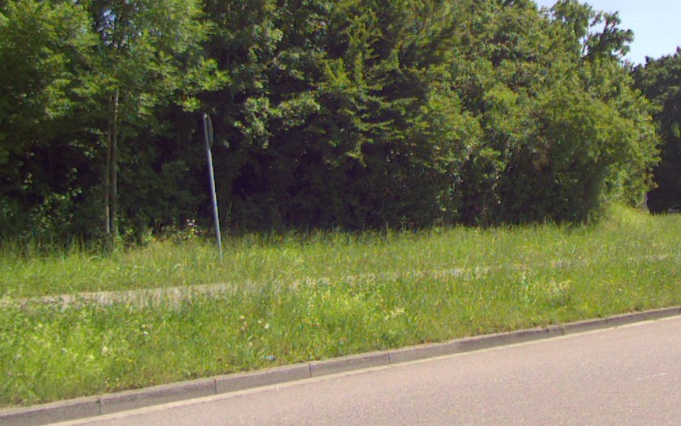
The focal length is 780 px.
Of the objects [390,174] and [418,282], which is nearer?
[418,282]

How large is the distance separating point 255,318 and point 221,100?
12576 millimetres

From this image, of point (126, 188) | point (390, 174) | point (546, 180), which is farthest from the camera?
point (546, 180)

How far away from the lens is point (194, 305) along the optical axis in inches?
326

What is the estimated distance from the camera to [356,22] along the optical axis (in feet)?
70.1

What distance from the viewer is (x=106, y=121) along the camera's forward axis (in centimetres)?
1761

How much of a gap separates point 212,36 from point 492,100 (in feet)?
34.6

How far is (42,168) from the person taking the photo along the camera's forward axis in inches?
794

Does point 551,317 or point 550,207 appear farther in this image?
point 550,207

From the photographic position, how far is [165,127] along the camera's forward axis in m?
21.2

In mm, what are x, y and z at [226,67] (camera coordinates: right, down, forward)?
(-2756, -3386, 18787)

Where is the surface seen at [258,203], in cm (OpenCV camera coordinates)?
(-220, -24, 2075)

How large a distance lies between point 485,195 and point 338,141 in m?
6.26

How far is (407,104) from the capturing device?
21.8 metres

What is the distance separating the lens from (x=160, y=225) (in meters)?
19.0

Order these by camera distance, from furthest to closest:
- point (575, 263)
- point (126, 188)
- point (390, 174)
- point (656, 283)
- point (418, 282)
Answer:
point (390, 174)
point (126, 188)
point (575, 263)
point (656, 283)
point (418, 282)

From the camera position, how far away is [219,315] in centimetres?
819

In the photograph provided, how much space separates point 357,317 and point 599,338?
2780mm

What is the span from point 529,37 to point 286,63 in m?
13.5

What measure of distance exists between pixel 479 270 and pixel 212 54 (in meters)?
10.9

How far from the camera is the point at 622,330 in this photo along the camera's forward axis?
9451 mm

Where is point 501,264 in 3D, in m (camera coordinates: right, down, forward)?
(2.36, 0.72, 11.48)

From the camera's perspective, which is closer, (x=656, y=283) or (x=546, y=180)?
(x=656, y=283)
